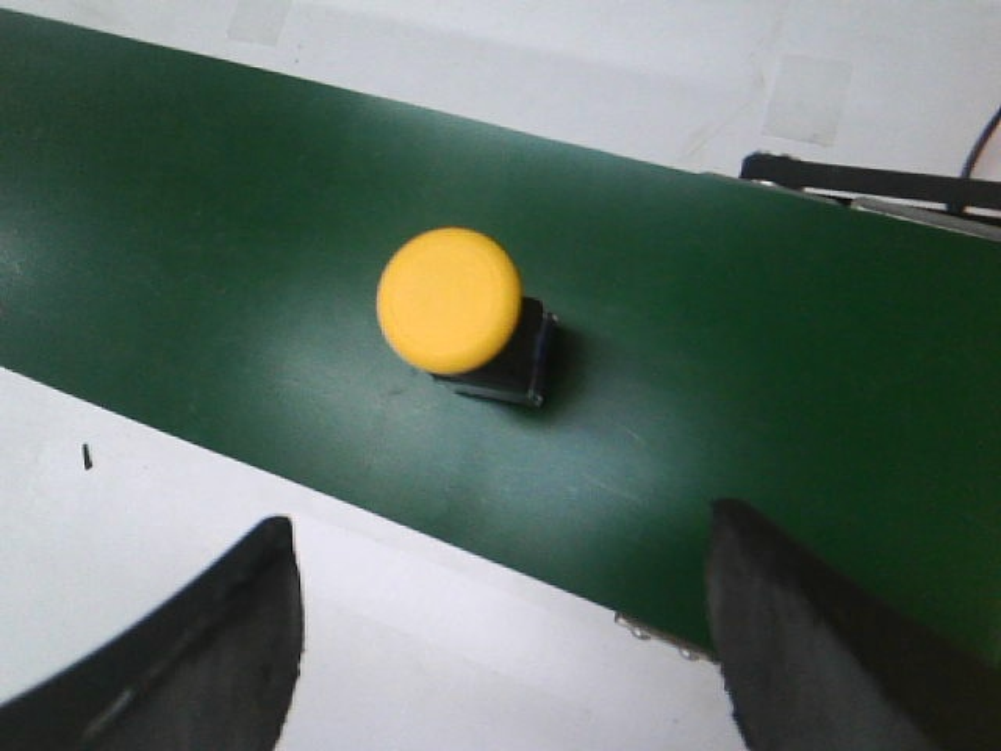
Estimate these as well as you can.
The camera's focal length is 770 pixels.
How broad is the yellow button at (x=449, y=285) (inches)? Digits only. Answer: 1.4
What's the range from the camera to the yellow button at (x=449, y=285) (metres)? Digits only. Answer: 0.181
